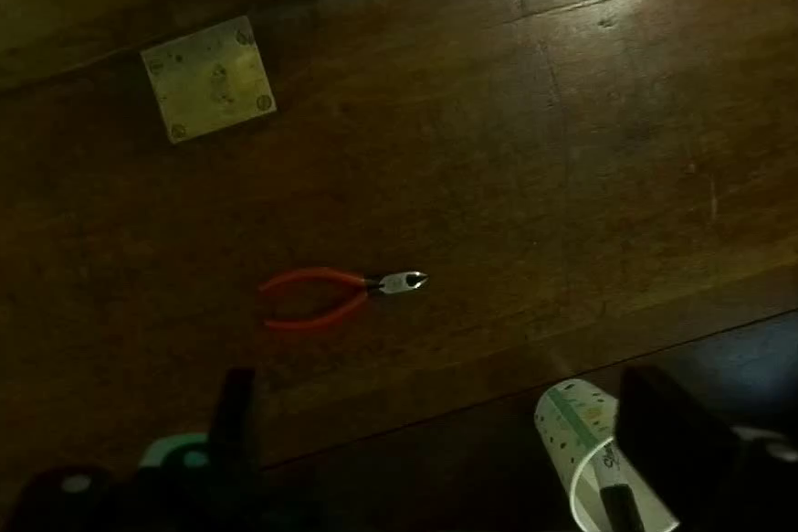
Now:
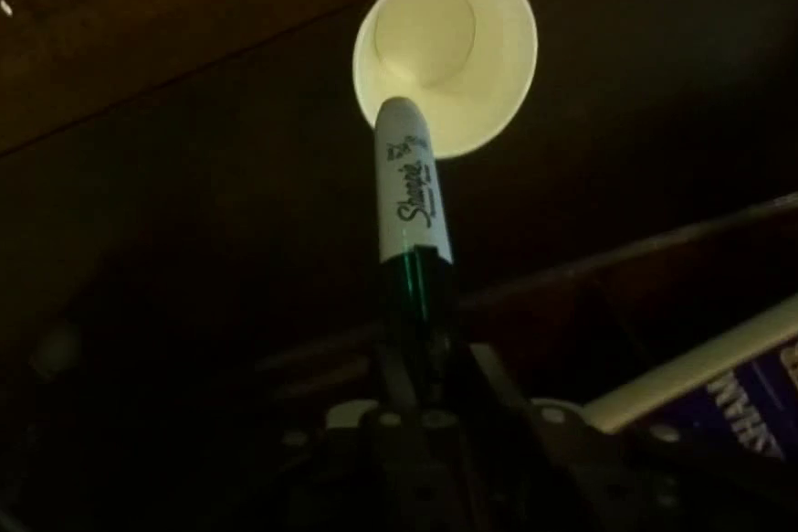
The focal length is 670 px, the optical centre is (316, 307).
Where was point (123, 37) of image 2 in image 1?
[340, 406]
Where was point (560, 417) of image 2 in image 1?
on the gripper
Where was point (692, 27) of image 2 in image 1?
[765, 423]
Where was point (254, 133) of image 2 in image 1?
[429, 477]
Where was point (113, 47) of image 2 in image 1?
[330, 412]
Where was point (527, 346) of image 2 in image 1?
out of view
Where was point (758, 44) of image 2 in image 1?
out of view
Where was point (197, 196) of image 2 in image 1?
[373, 521]
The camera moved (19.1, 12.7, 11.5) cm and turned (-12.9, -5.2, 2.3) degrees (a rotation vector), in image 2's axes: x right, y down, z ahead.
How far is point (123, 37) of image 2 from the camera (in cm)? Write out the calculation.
Same point in image 1: (340, 406)
Lens distortion: small
Without the rotation = (340, 406) rotated by (12.9, 5.2, -2.3) degrees = (402, 252)
Parallax in x = 402 - 123 = 279 px
Pixels from centre = 402 - 316 = 86 px
Depth = (focal length · move right - pixels from centre · move ahead) / parallax = (670 · 19.1 - 86 · 11.5) / 279 = (12797 - 989) / 279 = 11808 / 279 = 42.3 cm
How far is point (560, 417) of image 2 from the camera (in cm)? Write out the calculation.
Same point in image 1: it moves with the camera, so can't triangulate
Depth by eye ≈ 12.5 cm
